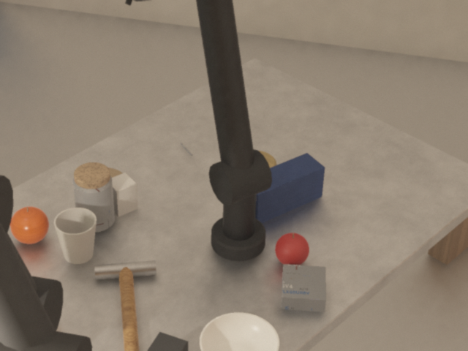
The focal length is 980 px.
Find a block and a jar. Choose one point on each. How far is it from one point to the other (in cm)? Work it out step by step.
Block: pixel (124, 194), depth ≈ 188.8 cm
Jar: pixel (95, 192), depth ≈ 180.7 cm
Difference in the image plane ≈ 4.6 cm
Depth difference = 188.8 − 180.7 = 8.1 cm
Straight-line distance = √(difference in the image plane² + depth difference²) = √(4.6² + 8.1²) = 9.3 cm
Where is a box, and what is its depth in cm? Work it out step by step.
Position in the image: (303, 288)
Opposite edges: (282, 286), (325, 289)
Apparent span = √((325 − 282)² + (289 − 286)²) = 43 px
Actual span ≈ 7.6 cm
Distance from the camera = focal length × actual span / apparent span = 980 × 7.6 / 43 = 173.2 cm
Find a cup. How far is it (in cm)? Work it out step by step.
Position in the image: (76, 234)
Opposite edges: (75, 208), (75, 263)
Apparent span = 263 − 208 = 55 px
Actual span ≈ 10.2 cm
Distance from the camera = focal length × actual span / apparent span = 980 × 10.2 / 55 = 181.7 cm
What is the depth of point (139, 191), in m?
1.97
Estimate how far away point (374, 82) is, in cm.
394.6
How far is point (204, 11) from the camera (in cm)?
160.8
